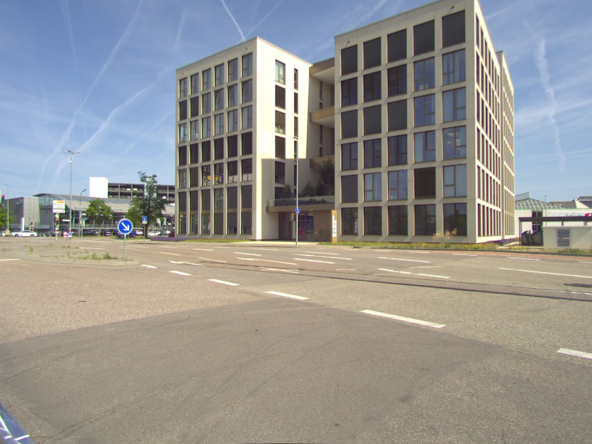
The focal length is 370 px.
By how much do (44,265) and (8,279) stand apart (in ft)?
16.5

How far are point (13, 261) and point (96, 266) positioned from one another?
7.10 meters

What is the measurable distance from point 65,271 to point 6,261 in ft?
28.3

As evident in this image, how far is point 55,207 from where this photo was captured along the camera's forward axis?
179 ft

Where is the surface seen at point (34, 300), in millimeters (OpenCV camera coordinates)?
(-6444, 1751, 8004)

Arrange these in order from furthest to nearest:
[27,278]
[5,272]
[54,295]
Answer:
[5,272] → [27,278] → [54,295]

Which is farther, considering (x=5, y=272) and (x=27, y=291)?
(x=5, y=272)

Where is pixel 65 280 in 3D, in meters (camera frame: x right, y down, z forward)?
(-7.93, 1.81, 11.12)

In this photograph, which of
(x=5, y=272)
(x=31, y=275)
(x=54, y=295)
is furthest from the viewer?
(x=5, y=272)

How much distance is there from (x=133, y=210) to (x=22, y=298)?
2355 inches

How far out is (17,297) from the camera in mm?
8109

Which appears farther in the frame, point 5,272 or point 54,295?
point 5,272

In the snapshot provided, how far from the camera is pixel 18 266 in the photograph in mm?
15755

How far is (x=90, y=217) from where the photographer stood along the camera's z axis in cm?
7168

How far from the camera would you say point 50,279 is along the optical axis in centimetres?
1131

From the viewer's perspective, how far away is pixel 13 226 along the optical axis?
70.5 meters

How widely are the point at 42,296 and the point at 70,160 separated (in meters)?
61.8

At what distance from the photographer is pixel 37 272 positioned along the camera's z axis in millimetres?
13509

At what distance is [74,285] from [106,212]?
73840 mm

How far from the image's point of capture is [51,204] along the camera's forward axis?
2124 inches

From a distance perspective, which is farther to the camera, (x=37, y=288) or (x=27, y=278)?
(x=27, y=278)

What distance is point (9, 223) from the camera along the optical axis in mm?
70517

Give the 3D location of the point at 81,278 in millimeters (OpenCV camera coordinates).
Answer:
(-7716, 1824, 11598)
